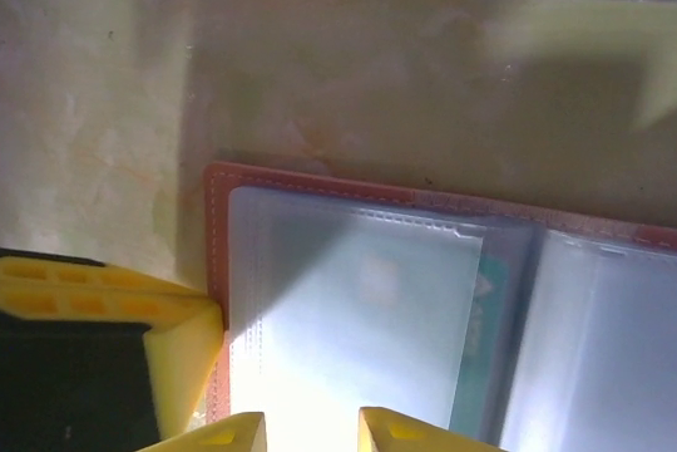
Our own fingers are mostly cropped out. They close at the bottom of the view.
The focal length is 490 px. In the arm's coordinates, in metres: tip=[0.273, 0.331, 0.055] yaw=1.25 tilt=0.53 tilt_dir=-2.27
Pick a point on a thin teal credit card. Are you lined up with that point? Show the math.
Thin teal credit card: pixel (482, 342)
Spot straight below the gripper: (367, 368)
Offset right in the image: about 0.026 m
Offset up in the image: about 0.012 m
Image right, in the arm's axes = (cos(yaw), sin(yaw)) = (cos(1.25), sin(1.25)) = (0.315, 0.949)
Image up, in the arm's axes = (-sin(yaw), cos(yaw)) = (-0.949, 0.315)
Move = offset right * image right + offset up * image up = 0.026 * (0.315, 0.949) + 0.012 * (-0.949, 0.315) = (-0.003, 0.028) m
New position = tip + move = (0.273, 0.331) + (-0.003, 0.028) = (0.270, 0.359) m
Distance to move = sqrt((-0.003)^2 + 0.028^2) = 0.028 m
Lined up (within 0.02 m)? 0.028 >= 0.02, so no
